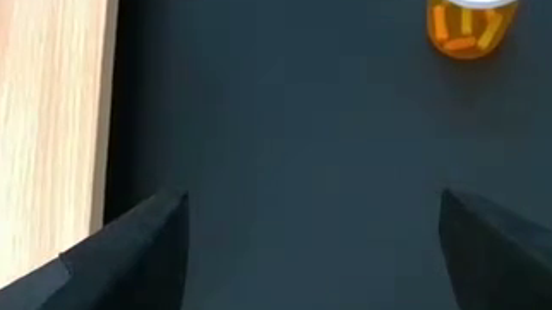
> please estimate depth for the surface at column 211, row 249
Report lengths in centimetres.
28.3 cm
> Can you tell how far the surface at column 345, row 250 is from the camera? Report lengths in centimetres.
27.0 cm
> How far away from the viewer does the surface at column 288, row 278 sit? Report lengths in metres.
0.272 m
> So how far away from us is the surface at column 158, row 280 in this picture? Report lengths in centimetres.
8.6 cm
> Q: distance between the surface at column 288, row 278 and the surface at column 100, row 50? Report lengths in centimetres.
14.5 cm
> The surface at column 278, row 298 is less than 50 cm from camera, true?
Yep
